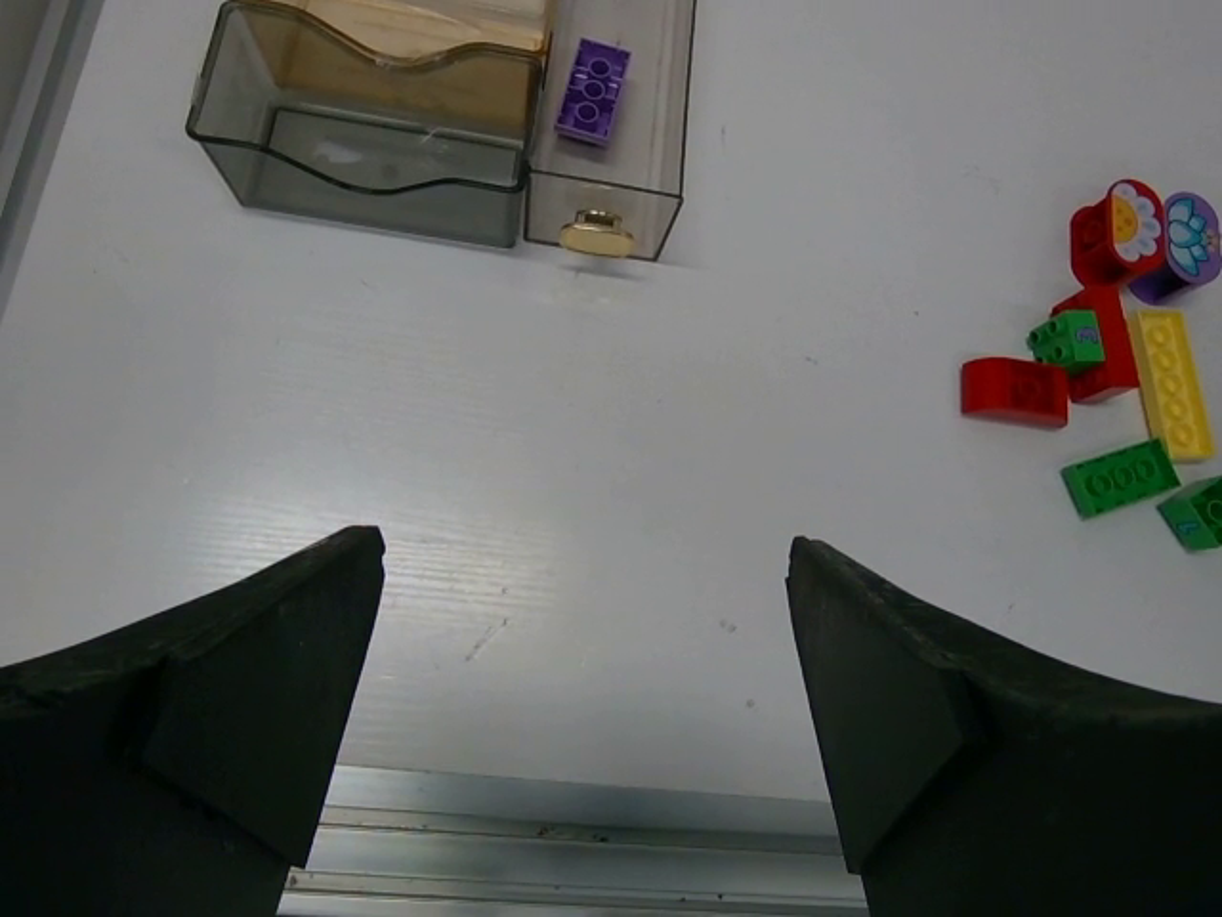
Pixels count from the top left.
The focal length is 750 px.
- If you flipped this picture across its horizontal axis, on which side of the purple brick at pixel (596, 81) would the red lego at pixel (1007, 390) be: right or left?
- right
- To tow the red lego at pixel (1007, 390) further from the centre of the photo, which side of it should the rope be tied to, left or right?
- right
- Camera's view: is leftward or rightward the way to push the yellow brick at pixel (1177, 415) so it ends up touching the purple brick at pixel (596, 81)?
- leftward
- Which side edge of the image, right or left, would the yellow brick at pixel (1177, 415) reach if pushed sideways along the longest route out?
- left
